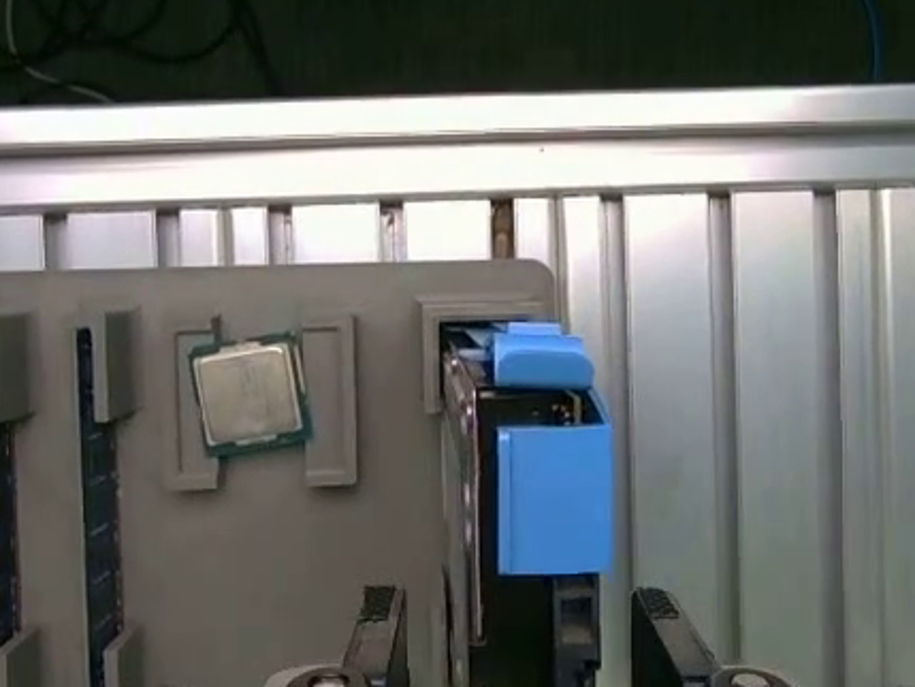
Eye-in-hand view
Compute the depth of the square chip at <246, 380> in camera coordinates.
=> Looks like 11.1 inches.
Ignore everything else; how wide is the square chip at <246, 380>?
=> Close to 1.4 inches.
